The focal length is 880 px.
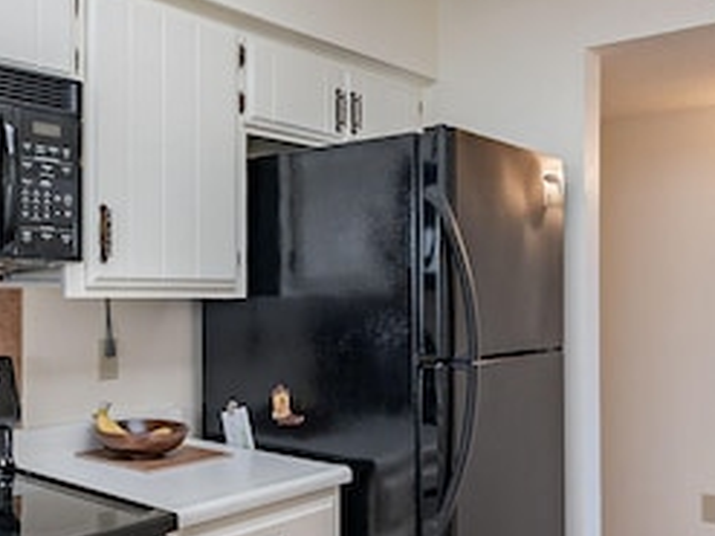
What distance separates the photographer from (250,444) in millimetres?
2435

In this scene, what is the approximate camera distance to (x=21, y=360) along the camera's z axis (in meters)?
2.11

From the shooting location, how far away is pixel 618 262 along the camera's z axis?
4.01 m

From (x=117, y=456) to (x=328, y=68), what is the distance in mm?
1346

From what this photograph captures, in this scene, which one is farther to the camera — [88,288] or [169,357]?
[169,357]

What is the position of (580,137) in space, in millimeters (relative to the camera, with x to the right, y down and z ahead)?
(666, -405, 2920)

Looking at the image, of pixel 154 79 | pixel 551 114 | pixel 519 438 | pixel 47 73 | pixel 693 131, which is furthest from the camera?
pixel 693 131

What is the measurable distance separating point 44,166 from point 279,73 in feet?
3.17

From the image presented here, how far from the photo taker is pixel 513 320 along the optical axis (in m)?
2.48

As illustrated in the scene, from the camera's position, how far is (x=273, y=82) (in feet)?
8.30

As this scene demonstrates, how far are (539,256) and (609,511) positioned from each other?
180 centimetres

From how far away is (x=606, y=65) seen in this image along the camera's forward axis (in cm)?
312

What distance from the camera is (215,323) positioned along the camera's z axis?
8.41 ft

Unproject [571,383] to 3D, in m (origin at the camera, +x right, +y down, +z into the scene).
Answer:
(0.64, 0.36, 2.90)

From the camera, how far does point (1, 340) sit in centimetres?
206

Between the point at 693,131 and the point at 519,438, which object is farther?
the point at 693,131

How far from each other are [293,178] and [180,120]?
0.37 meters

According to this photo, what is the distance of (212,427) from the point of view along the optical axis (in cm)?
259

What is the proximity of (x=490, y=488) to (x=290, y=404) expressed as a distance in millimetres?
558

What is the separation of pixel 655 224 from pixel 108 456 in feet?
8.55

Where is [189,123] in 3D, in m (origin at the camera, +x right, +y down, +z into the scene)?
(-0.44, -0.37, 2.23)

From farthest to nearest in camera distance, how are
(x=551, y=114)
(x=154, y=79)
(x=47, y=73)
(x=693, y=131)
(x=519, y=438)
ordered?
(x=693, y=131)
(x=551, y=114)
(x=519, y=438)
(x=154, y=79)
(x=47, y=73)

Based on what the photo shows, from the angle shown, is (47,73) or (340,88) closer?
(47,73)
